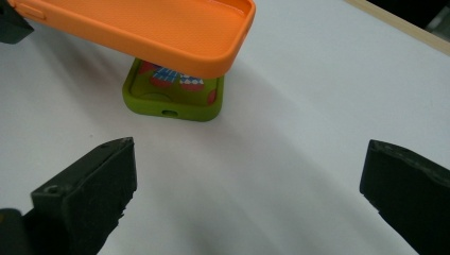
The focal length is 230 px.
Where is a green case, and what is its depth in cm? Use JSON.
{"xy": [175, 99], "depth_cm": 17.2}
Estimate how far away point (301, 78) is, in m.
0.221
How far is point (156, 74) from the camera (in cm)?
18.3
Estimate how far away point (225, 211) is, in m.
0.142
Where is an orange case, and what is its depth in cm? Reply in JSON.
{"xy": [185, 34], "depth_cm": 12.8}
